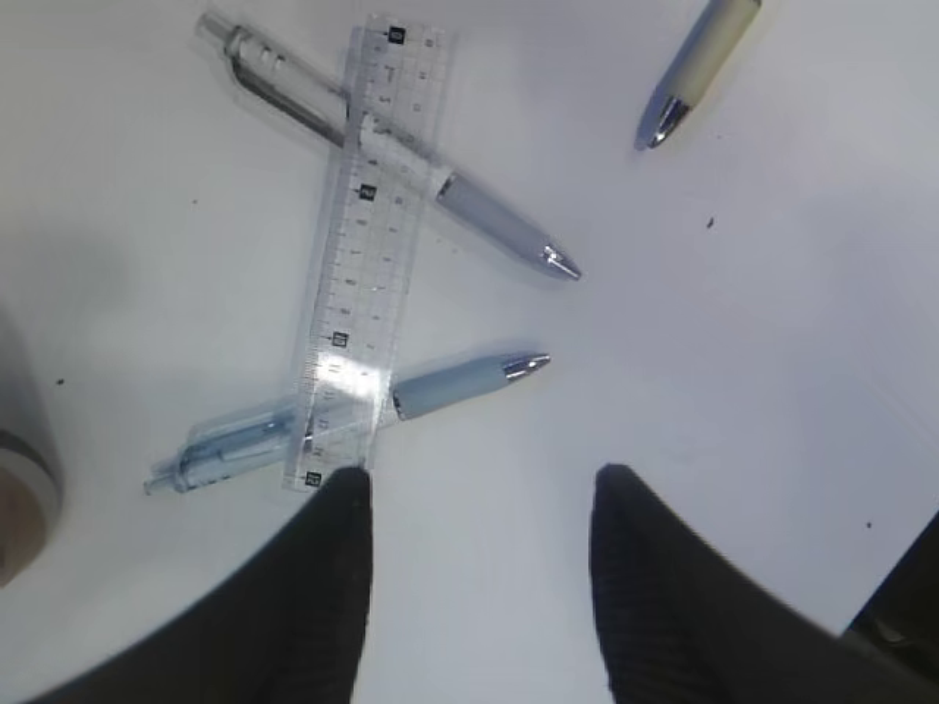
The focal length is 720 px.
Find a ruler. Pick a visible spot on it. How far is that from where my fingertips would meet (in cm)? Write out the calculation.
Where the fingertips would meet: pixel (483, 518), depth ≈ 12.0 cm
Ruler: pixel (396, 96), depth ≈ 23.4 cm
Forward = object depth − fingertip depth = 23.4 − 12.0 = 11.4 cm
Right of the fingertips ≈ -2.6 cm
Down from the fingertips ≈ -10.7 cm
Distance = √(forward² + right² + down²) = √(11.4² + (-2.6)² + (-10.7)²) = 15.8 cm
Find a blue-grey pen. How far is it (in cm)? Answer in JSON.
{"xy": [261, 66], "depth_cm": 23.5}
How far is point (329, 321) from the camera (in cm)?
24.7
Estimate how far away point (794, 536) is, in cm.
26.5
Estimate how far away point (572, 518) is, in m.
0.265
